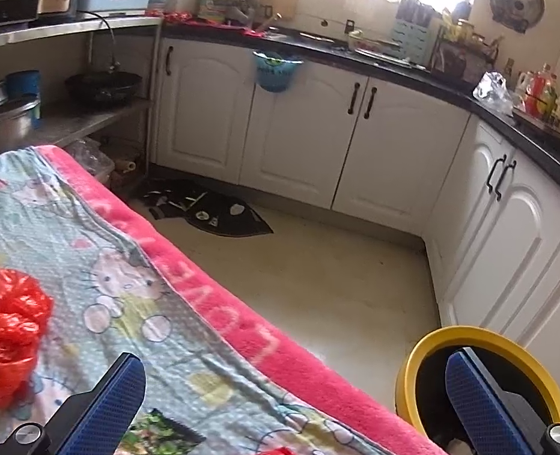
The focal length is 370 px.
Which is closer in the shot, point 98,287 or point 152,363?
point 152,363

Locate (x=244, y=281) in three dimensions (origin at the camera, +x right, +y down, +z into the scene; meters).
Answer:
(-0.120, 0.183, 1.248)

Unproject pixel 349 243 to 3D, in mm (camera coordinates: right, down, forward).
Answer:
(296, 65, 1564)

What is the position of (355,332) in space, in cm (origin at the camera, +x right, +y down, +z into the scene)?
(24.2, 33.5, 113.8)

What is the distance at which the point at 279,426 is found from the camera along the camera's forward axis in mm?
255

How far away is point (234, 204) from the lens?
1606 mm

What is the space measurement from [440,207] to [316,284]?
0.594 meters

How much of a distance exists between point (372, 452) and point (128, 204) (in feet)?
4.758

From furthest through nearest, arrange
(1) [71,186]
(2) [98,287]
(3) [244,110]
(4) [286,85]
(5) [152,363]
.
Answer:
1. (3) [244,110]
2. (4) [286,85]
3. (1) [71,186]
4. (2) [98,287]
5. (5) [152,363]

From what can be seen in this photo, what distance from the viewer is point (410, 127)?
1.321 m

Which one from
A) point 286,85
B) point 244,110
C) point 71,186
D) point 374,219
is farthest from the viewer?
point 374,219

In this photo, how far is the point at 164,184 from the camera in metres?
1.618

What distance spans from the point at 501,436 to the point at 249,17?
185.9cm

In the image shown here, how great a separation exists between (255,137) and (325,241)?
1.704 feet

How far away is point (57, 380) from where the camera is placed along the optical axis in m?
0.239

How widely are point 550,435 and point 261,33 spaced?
1496 millimetres

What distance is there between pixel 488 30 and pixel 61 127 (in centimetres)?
192.5

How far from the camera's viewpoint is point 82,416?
72 mm

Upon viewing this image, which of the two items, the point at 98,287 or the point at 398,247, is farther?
the point at 398,247

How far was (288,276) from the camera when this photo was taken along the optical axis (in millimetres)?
1315

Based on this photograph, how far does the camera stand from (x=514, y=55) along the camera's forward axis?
1.448 metres

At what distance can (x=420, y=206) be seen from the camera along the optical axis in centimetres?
146.9
